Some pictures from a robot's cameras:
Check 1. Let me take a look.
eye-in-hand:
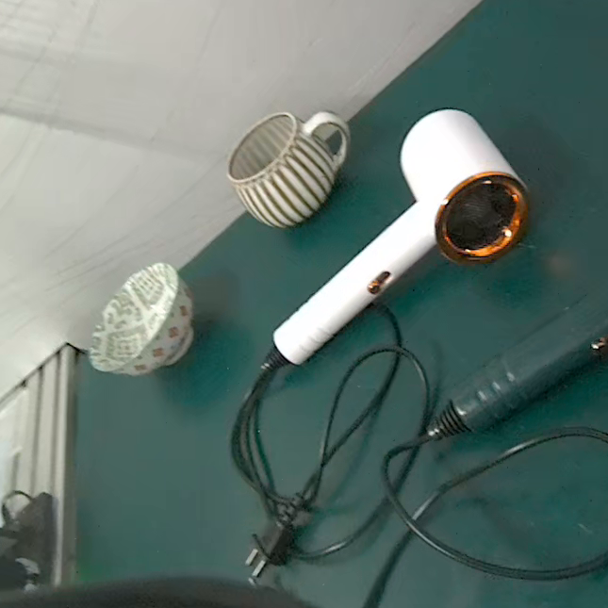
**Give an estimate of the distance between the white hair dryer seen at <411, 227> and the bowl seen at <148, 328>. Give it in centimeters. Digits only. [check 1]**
30.2

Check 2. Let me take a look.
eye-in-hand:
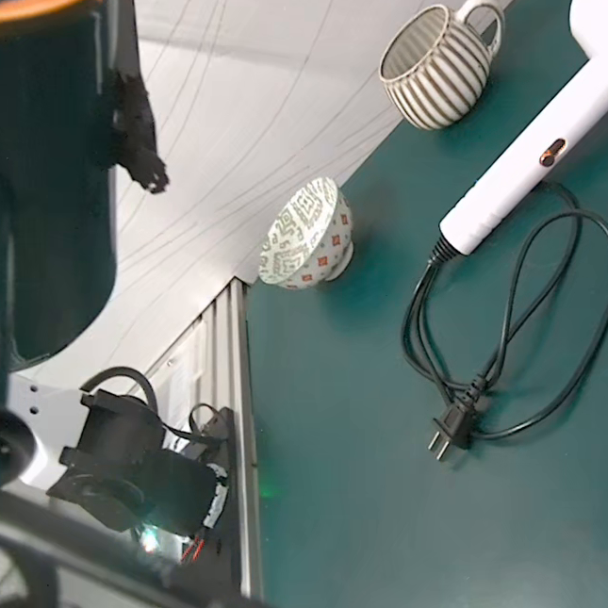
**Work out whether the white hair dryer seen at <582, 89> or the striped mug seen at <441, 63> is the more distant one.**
striped mug

